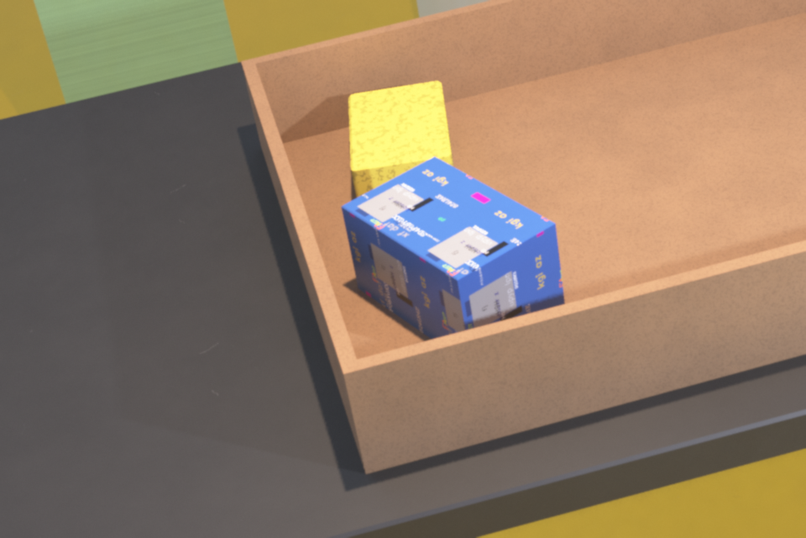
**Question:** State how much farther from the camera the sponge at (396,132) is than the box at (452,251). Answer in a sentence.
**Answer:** Seen from the camera, the sponge at (396,132) lies further off than the box at (452,251) by about 18.0 cm.

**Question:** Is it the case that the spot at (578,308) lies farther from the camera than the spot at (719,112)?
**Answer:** No.

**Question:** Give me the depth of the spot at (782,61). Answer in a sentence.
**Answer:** The spot at (782,61) lies at roughly 123.2 cm from the camera.

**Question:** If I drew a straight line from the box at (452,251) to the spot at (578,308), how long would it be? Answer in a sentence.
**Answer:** Between the box at (452,251) and the spot at (578,308), the distance is 10.5 cm.

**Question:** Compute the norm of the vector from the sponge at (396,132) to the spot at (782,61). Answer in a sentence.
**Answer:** The straight-line distance between the sponge at (396,132) and the spot at (782,61) is 31.1 cm.

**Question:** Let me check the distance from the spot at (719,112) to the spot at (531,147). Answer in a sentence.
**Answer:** As the crow flies, the spot at (719,112) to the spot at (531,147) is 14.1 cm.

